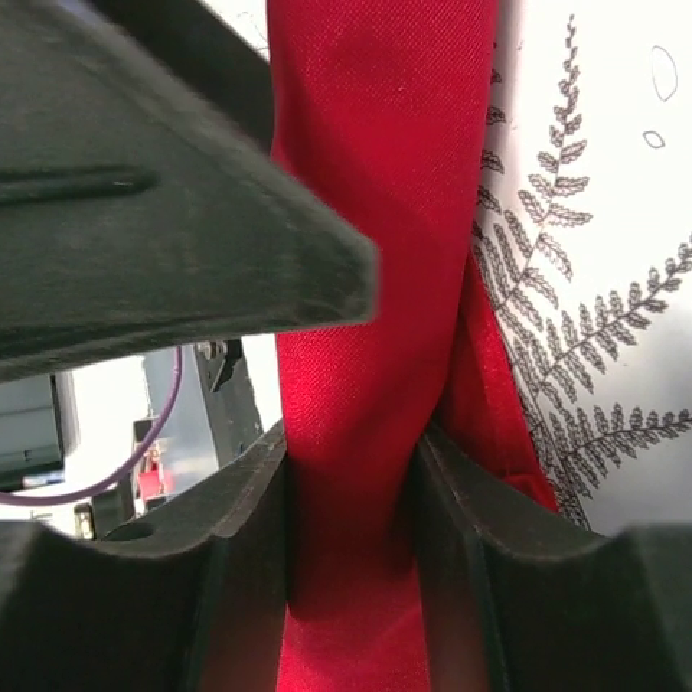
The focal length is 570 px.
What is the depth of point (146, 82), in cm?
6.5
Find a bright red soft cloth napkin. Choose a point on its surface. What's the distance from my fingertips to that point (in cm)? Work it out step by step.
Where the fingertips would meet: pixel (355, 425), depth ≈ 14.9 cm
Bright red soft cloth napkin: pixel (381, 80), depth ≈ 9.6 cm
Forward = object depth - fingertip depth = 9.6 - 14.9 = -5.3 cm
Right of the fingertips ≈ 0.5 cm
Down from the fingertips ≈ -6.6 cm
Straight-line distance = √(forward² + right² + down²) = √((-5.3)² + 0.5² + (-6.6)²) = 8.5 cm
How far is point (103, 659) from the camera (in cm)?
4.4
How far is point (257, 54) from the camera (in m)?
0.147
